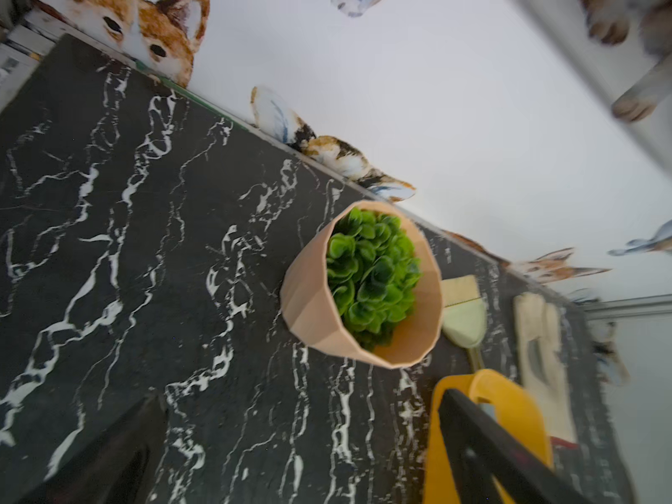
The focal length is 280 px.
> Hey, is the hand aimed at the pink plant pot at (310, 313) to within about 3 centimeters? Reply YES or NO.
NO
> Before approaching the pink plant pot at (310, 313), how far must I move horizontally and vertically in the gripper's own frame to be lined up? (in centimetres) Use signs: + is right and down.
(0.3, 6.7)
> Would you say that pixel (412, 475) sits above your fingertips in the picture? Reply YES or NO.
NO
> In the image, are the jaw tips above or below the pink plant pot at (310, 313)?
below
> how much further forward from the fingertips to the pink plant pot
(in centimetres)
12.6
